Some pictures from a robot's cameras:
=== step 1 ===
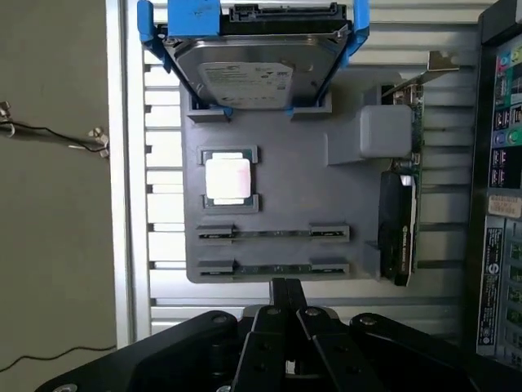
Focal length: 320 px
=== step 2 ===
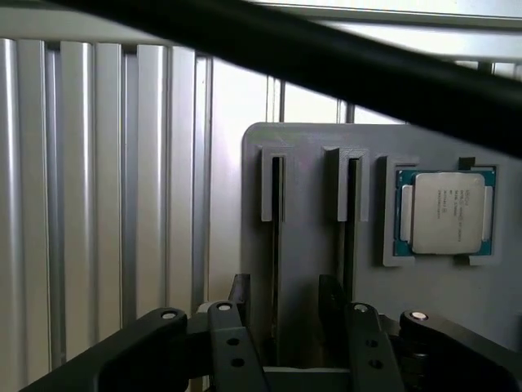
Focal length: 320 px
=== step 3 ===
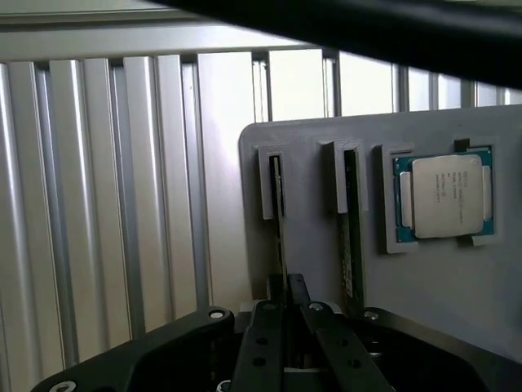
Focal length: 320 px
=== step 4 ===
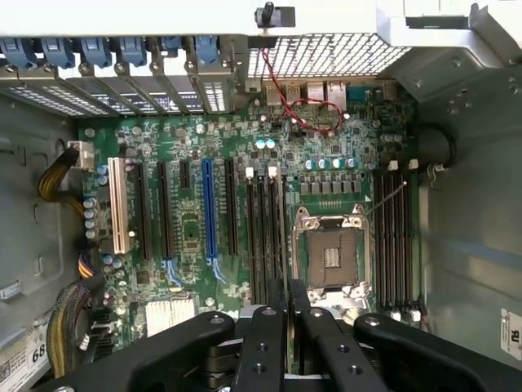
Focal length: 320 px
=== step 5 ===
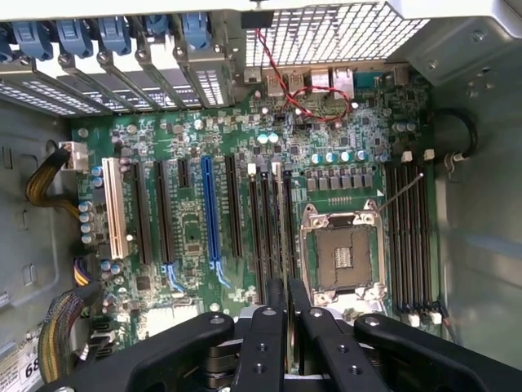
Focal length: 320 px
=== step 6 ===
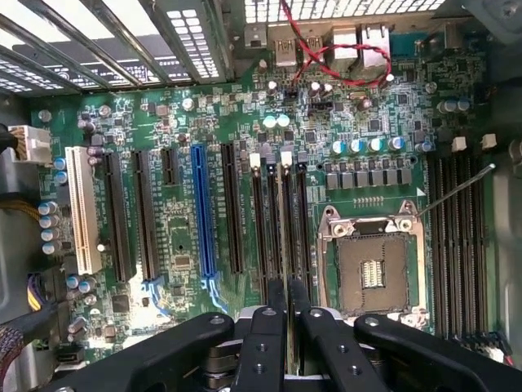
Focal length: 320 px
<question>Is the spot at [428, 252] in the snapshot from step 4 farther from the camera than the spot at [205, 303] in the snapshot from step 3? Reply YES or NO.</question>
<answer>YES</answer>
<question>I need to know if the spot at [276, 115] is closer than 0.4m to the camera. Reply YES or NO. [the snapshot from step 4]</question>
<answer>YES</answer>
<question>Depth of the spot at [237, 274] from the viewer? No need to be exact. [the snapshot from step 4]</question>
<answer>0.31m</answer>
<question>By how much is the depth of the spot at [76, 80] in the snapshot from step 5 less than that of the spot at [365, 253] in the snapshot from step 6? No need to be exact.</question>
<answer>0.04m</answer>
